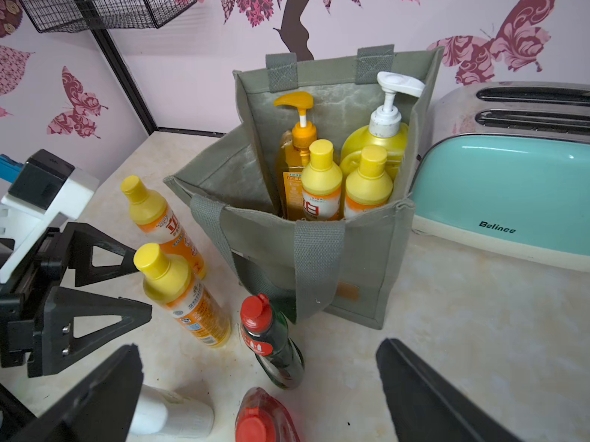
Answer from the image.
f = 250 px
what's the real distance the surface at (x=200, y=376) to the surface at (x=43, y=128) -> I'd say 704 mm.
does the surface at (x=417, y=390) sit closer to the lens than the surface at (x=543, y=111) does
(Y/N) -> Y
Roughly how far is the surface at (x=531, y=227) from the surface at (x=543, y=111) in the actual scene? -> ~152 mm
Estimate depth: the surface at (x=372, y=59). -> Depth: 323 mm.
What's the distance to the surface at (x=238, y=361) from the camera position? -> Estimated at 401 mm.
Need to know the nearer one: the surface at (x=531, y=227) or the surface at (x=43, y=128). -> The surface at (x=531, y=227) is in front.
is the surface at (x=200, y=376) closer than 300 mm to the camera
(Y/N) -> N
